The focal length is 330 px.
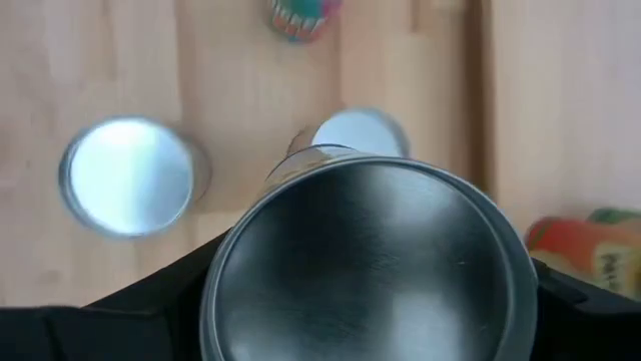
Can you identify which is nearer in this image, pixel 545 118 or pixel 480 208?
pixel 480 208

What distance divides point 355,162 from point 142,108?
248 millimetres

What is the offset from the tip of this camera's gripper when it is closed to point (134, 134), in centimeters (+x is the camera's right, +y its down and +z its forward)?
(-10.8, -4.4, 6.2)

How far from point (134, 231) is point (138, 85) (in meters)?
0.139

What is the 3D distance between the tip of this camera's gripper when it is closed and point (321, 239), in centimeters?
4.1

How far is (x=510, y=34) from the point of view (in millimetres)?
277

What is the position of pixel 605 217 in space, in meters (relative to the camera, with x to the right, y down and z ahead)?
(0.266, 0.032, 0.298)

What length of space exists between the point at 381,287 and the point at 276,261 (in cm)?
2.4

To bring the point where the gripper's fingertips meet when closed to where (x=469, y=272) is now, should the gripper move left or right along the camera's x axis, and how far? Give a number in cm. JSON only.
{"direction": "right", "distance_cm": 2.3}

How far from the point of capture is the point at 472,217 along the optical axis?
0.071 m

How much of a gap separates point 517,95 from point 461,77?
2.23 inches

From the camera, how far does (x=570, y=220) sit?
0.284 m

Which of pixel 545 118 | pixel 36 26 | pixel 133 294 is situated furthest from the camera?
pixel 545 118

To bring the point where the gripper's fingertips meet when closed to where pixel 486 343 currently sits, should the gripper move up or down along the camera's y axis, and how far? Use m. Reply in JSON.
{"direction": "down", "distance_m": 0.018}

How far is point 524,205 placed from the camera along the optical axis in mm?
292

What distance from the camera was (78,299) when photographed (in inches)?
10.12

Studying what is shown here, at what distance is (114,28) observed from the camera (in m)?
0.250

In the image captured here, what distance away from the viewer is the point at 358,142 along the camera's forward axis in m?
0.198

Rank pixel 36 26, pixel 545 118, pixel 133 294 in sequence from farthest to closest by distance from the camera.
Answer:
pixel 545 118, pixel 36 26, pixel 133 294

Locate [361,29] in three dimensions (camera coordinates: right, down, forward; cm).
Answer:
(3.9, -13.9, 29.4)

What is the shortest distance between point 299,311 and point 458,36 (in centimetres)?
33.0

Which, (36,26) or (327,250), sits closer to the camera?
(327,250)

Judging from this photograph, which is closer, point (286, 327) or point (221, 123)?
point (286, 327)

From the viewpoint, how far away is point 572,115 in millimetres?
298

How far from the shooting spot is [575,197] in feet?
1.004

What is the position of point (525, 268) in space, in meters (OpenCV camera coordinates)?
(0.045, 0.019, 0.070)

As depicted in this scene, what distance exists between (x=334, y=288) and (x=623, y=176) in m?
0.389
